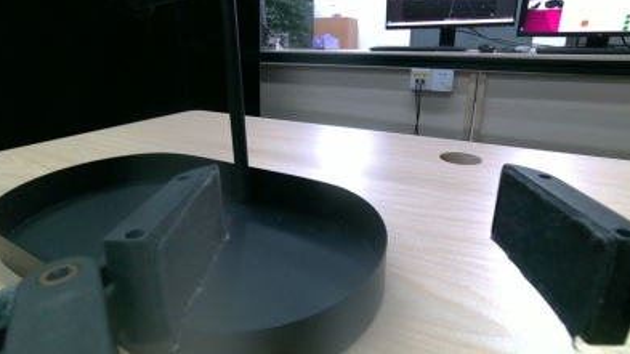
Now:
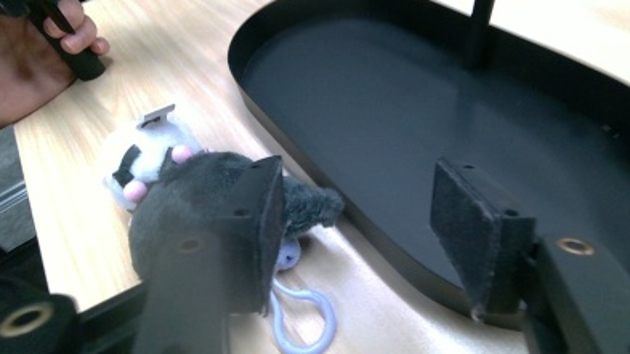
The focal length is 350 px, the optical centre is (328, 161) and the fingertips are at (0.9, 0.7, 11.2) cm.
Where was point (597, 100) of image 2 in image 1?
[329, 204]
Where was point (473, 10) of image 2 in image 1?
[234, 158]
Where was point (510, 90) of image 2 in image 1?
[276, 212]
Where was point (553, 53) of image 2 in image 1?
[296, 177]
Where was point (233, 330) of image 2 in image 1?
out of view
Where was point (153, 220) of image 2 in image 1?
out of view
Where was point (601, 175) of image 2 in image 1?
[341, 251]
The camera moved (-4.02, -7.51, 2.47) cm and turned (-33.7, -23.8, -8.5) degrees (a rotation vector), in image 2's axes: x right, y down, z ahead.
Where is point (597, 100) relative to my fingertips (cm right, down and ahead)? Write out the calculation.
Same point in image 1: (329, 204)
Lens distortion: small
With the camera's turn undone = (329, 204) rotated by (33.7, 23.8, 8.5) degrees = (508, -12)
Shift in y = -12 - 100 = -112 px
Pixels from centre = -12 - 161 = -173 px
Depth = (focal length * move down - pixels from centre * move ahead) / shift = (350 * (-7.51) - (-173) * 2.47) / (-112) = (-2628.5 - (-427.31)) / (-112) = -2201.19 / (-112) = 19.7 cm
Right of the camera: about 15.4 cm
Down from the camera: about -3.5 cm
From the fingertips = (right, down, depth) - fingertips = (15.4, -3.5, 19.7) - (0.9, 0.7, 11.2) = (14.5, -4.2, 8.5) cm
If I closed now, would that point be between the fingertips? no
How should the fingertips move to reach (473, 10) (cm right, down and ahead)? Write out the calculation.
Same point in image 1: (234, 158)
Lens distortion: small
With the camera's turn undone = (234, 158) rotated by (33.7, 23.8, 8.5) degrees = (402, -82)
Shift in y = -82 - 10 = -92 px
Pixels from centre = -82 - 161 = -243 px
Depth = (focal length * move down - pixels from centre * move ahead) / shift = (350 * (-7.51) - (-243) * 2.47) / (-92) = (-2628.5 - (-600.21)) / (-92) = -2028.29 / (-92) = 22.0 cm
Right of the camera: about 9.3 cm
Down from the camera: about -9.6 cm
From the fingertips = (right, down, depth) - fingertips = (9.3, -9.6, 22.0) - (0.9, 0.7, 11.2) = (8.4, -10.3, 10.8) cm
If I closed now, would that point be between the fingertips? no
